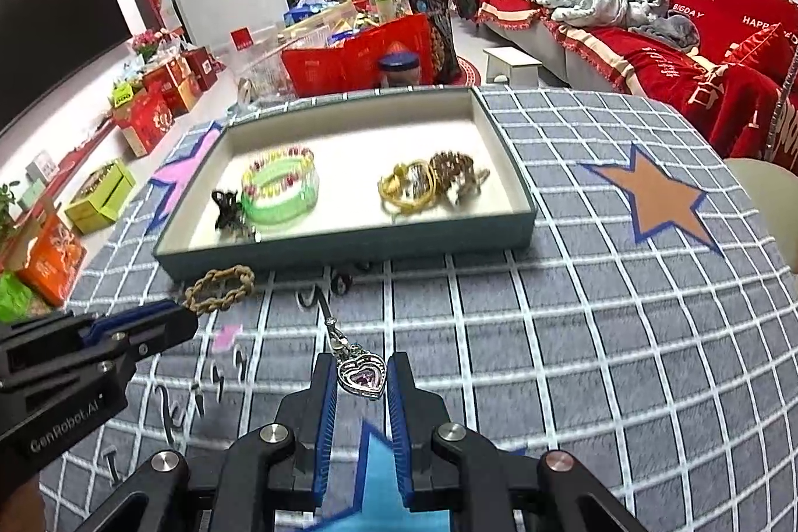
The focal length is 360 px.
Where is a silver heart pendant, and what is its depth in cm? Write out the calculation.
Pixel: (360, 375)
Edges: (357, 394), (367, 352)
Span in pixels = √((367 − 357)² + (394 − 352)²) = 43 px
Actual span ≈ 1.7 cm
Depth = focal length × actual span ÷ span in pixels = 360 × 1.7 ÷ 43 = 14.2 cm
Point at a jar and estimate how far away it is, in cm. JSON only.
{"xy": [399, 67], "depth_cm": 65.7}
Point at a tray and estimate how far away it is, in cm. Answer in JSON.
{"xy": [357, 136], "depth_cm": 36.8}
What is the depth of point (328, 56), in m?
0.653
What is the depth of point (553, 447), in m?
0.153
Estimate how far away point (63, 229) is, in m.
1.220
